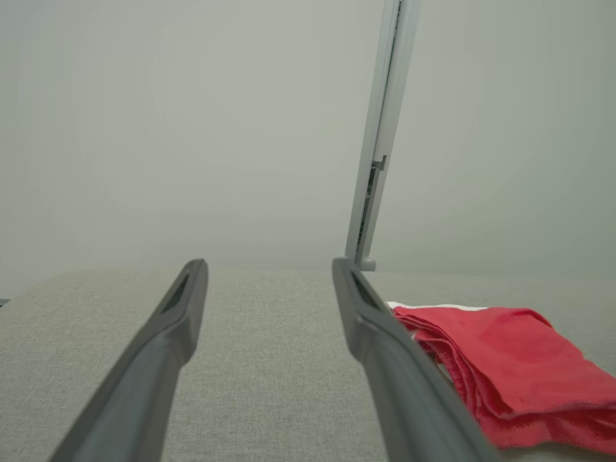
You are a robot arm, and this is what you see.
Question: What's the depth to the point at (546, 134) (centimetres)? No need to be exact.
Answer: 80

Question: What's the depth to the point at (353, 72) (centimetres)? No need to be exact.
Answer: 70

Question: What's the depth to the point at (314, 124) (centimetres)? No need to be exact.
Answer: 72

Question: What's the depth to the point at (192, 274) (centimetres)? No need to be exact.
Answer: 9

